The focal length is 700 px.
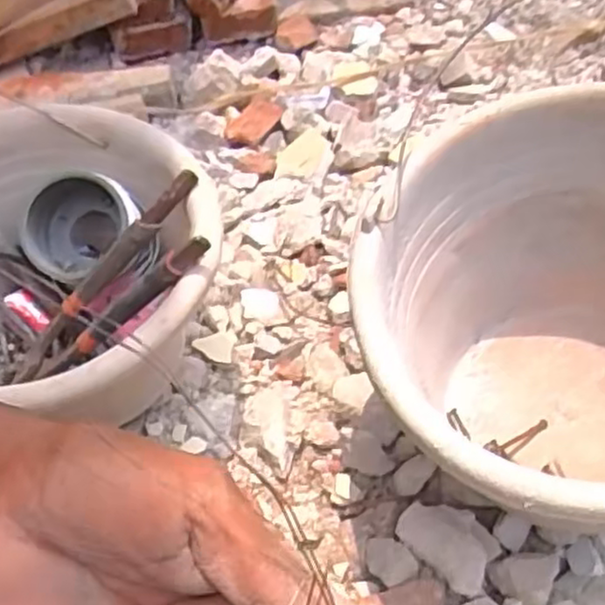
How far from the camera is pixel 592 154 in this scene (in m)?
0.470

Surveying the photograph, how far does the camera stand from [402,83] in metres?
0.839

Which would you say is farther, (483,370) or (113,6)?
(113,6)

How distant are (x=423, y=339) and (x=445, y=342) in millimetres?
43

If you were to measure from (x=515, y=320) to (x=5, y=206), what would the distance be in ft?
1.366

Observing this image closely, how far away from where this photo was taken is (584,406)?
0.522 m

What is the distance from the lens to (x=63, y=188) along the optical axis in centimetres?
57.0

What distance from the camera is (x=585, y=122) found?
0.455 meters

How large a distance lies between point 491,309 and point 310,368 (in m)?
0.158

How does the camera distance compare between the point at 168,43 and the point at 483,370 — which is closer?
the point at 483,370

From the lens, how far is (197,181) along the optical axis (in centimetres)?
50.5

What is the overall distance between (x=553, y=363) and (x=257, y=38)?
1.985ft

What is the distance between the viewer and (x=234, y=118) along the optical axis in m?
0.816

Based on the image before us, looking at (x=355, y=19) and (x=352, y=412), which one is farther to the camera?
(x=355, y=19)

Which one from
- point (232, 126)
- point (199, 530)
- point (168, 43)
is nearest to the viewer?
point (199, 530)

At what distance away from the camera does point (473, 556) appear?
45.4 centimetres

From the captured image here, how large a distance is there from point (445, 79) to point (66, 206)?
0.480 metres

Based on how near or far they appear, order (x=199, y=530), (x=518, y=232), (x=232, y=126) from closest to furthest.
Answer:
(x=199, y=530) → (x=518, y=232) → (x=232, y=126)

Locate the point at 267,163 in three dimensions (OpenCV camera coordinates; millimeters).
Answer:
(-37, -150, 764)

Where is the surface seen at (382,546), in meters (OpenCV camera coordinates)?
(0.055, 0.168, 0.474)

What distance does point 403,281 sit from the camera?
45.1 centimetres

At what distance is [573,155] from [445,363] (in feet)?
0.586

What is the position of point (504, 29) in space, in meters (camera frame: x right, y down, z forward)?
(0.258, -0.349, 0.890)
